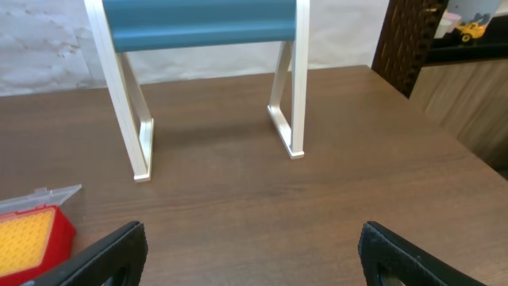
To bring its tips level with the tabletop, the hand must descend 27 centimetres.
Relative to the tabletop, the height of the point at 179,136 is 0 centimetres.
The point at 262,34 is 22 centimetres above the tabletop.
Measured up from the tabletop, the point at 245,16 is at 24 centimetres.
